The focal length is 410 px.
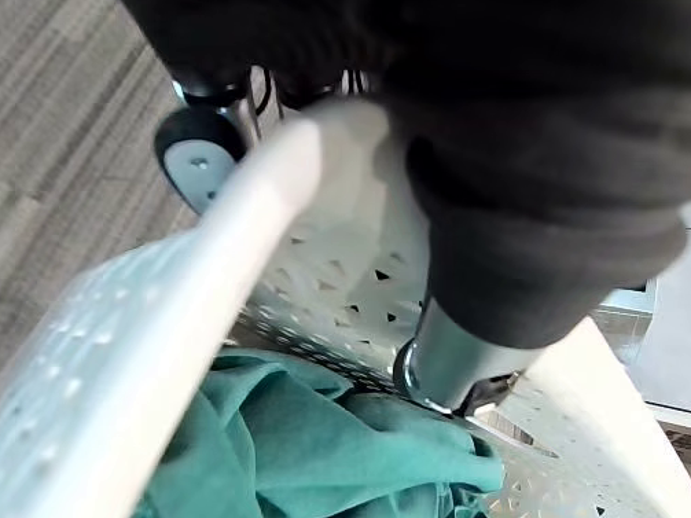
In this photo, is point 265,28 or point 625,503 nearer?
point 265,28

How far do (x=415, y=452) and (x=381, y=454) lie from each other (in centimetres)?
1.5

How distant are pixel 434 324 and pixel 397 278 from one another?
0.044 ft

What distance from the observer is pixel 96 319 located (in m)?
0.08

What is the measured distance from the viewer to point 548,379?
4.10 inches

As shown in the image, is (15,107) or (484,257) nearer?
(484,257)

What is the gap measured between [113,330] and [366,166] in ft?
0.16

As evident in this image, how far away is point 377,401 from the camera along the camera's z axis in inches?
6.73

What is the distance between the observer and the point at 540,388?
0.11 metres

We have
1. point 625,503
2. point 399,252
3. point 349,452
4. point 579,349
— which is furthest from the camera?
point 625,503

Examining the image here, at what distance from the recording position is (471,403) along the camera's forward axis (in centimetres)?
10.9

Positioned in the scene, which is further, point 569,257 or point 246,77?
point 246,77

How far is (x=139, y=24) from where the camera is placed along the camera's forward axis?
2.84 inches

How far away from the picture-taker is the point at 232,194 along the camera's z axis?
0.07 m

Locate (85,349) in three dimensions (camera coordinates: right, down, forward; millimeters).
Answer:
(-45, 16, 75)

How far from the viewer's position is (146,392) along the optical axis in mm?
64

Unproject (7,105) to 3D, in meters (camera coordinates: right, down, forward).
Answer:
(-0.460, -0.209, 0.606)

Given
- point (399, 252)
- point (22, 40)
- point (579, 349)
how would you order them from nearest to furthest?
point (399, 252) < point (579, 349) < point (22, 40)

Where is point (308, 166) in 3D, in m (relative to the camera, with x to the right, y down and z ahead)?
(-0.006, -0.016, 0.072)

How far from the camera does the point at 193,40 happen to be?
0.07 metres

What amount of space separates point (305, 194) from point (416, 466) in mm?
121

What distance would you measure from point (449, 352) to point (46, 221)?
0.72m

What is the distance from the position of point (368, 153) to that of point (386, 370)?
0.10 m
